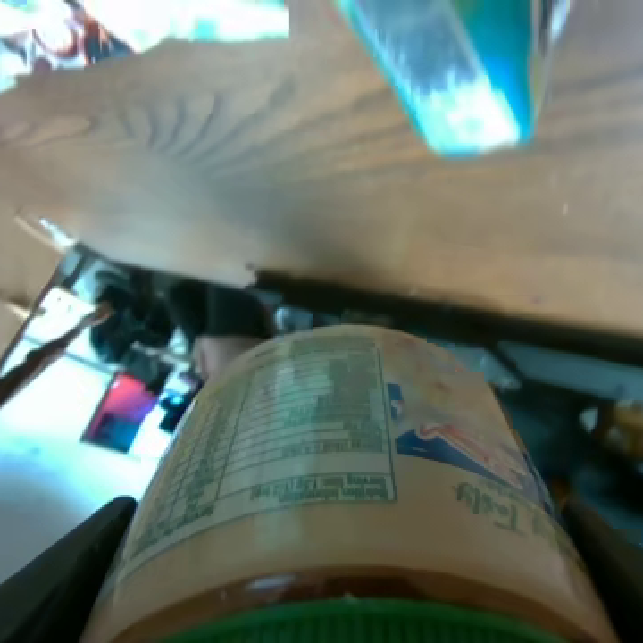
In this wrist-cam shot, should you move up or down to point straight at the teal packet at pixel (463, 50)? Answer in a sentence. In the gripper's camera frame, the direction toward the teal packet at pixel (463, 50) is up.
